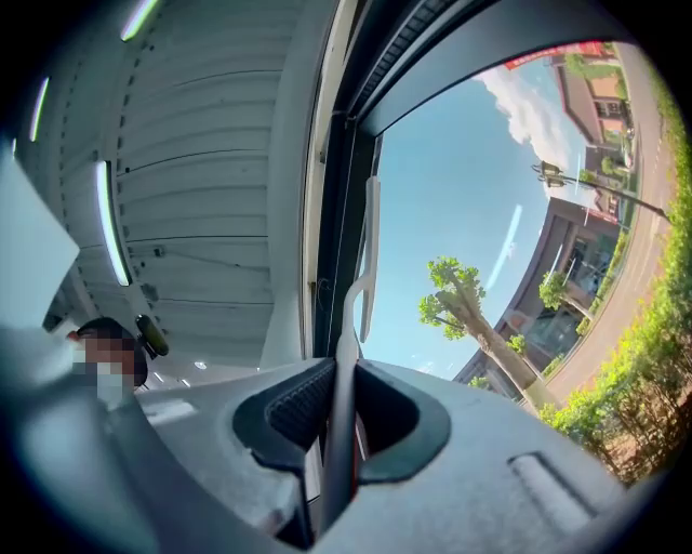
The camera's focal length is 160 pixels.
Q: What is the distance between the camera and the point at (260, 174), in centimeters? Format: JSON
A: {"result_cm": 103.0}
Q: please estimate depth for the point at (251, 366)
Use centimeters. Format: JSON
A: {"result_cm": 184.2}
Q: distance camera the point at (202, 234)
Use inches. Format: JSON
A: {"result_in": 43.4}
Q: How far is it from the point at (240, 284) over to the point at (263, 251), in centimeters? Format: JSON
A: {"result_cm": 41.6}
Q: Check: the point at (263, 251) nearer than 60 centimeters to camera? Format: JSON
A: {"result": false}
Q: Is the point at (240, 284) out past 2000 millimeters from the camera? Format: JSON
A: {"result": false}
